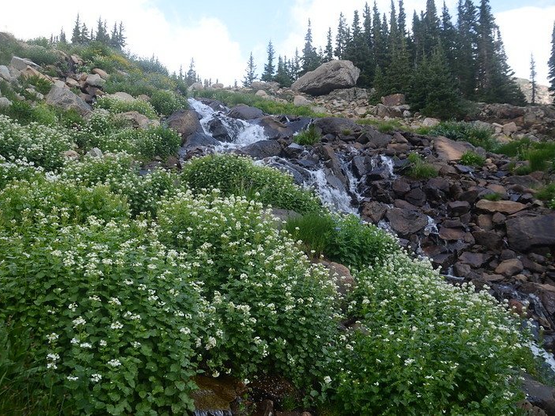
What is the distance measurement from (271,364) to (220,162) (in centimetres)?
738

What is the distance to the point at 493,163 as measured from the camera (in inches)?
647

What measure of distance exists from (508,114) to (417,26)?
26.9 meters

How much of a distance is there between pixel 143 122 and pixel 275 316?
1388 cm

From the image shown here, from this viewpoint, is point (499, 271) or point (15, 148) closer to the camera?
point (15, 148)

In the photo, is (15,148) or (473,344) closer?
(473,344)

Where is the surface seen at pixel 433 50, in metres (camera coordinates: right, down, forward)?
(14.87, -14.98, 37.58)

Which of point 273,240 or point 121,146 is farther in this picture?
point 121,146

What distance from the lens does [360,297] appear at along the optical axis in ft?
22.6

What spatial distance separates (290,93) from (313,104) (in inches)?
238

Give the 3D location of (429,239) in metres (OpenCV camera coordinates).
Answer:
(4.68, 0.98, 12.14)

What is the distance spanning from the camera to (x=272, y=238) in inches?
247

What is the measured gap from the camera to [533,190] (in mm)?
13553

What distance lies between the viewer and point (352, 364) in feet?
15.2

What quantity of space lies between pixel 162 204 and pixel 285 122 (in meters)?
14.5

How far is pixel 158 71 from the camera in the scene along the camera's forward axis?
31.1m

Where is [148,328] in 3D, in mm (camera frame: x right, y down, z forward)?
(-1175, 1099, 3607)

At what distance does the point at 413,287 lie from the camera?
669 cm

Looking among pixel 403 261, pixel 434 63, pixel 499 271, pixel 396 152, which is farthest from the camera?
pixel 434 63

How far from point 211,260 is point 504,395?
12.1ft

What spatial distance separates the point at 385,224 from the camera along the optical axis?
1257 cm

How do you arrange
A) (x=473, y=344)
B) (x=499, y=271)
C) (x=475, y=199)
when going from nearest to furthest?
(x=473, y=344) < (x=499, y=271) < (x=475, y=199)

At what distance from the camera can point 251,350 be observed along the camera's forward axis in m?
4.41
